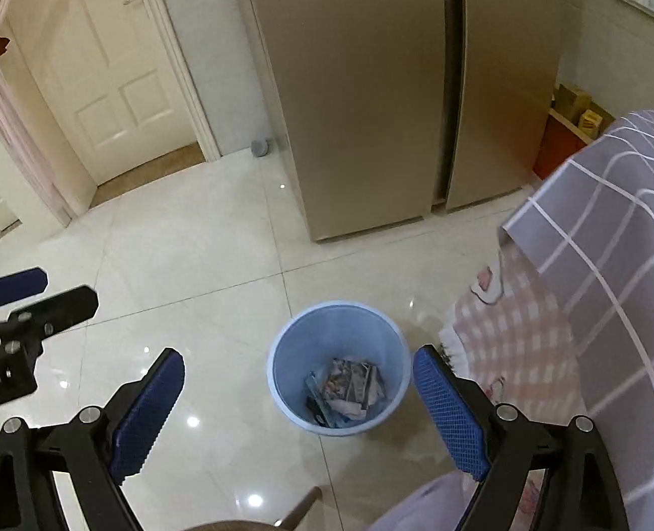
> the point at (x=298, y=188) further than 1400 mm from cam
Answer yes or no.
no
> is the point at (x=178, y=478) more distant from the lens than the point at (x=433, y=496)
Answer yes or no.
yes
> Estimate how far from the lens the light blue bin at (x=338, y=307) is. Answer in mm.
582
